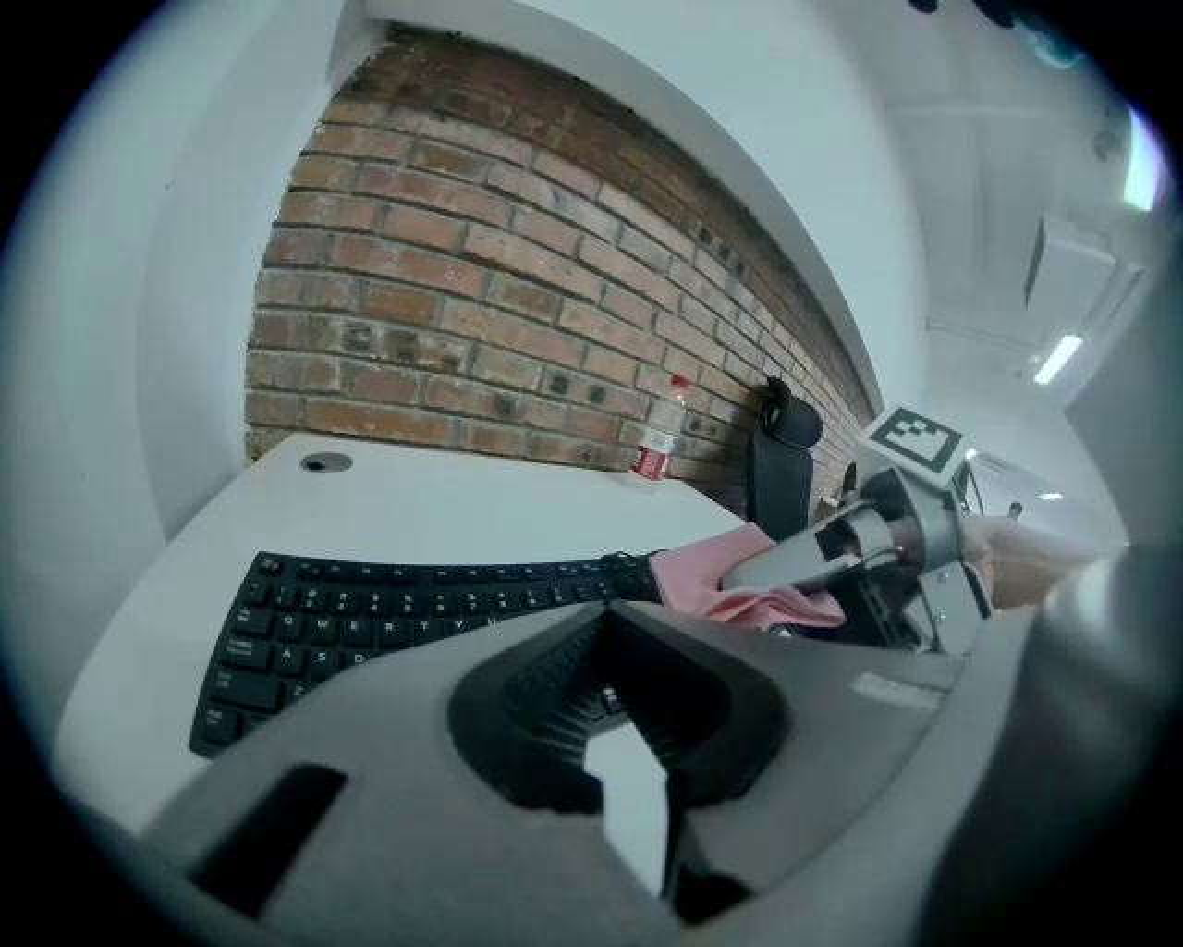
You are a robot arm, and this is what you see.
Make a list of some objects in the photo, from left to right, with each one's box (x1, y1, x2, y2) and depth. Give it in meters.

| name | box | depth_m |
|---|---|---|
| clear plastic bottle | [628, 375, 689, 492] | 0.482 |
| black office chair | [747, 377, 823, 542] | 0.676 |

